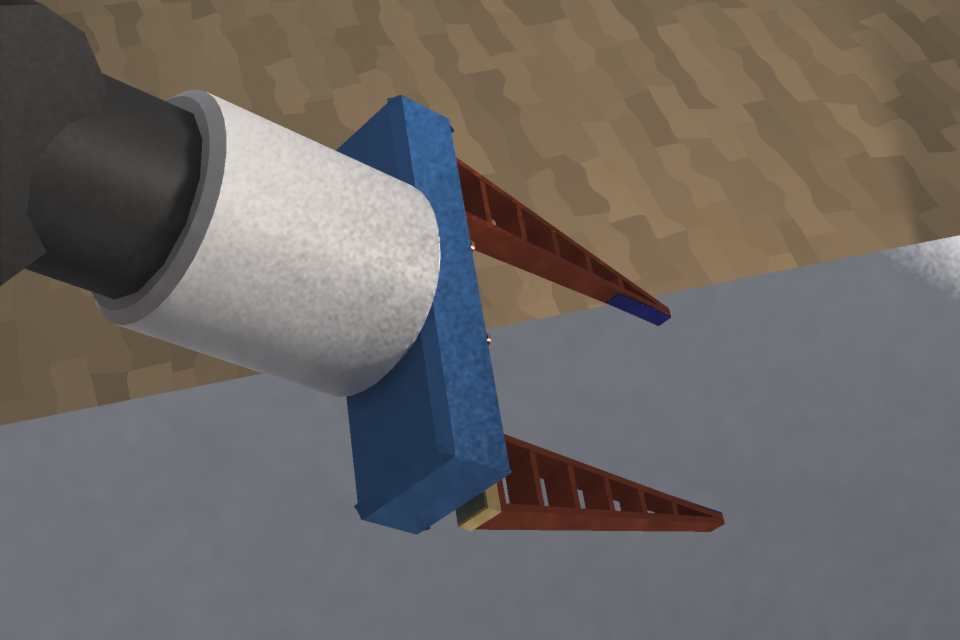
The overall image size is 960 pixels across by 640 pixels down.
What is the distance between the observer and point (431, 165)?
17.83 inches

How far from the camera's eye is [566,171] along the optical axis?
2.47 metres

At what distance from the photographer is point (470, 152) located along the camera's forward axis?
8.199ft

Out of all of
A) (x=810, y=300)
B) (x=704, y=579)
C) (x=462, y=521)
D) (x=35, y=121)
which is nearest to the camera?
(x=35, y=121)

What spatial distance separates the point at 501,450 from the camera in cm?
40.4

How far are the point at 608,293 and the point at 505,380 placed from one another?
0.39 metres

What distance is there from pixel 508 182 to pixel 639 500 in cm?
199.4

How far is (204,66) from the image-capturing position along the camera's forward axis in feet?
8.77

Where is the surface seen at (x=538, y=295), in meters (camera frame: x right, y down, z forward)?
(0.087, -0.037, 2.240)

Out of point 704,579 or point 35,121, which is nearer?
point 35,121

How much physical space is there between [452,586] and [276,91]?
193.0 centimetres

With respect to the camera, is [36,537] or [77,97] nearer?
[77,97]

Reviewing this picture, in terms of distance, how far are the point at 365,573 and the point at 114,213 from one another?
0.47 m

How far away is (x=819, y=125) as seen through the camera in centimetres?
257.5

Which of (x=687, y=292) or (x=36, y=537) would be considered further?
(x=687, y=292)

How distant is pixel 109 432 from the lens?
87.5 centimetres

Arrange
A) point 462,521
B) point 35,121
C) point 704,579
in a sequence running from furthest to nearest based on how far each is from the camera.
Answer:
point 704,579, point 462,521, point 35,121

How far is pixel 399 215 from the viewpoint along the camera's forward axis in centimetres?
40.6

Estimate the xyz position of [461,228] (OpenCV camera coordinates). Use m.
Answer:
(-0.006, -0.027, 0.446)

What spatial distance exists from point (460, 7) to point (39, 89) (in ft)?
8.39

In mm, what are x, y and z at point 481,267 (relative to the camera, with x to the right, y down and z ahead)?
(2, -80, 2284)

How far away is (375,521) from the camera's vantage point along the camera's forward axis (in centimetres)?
41.3

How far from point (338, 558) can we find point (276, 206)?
0.46m
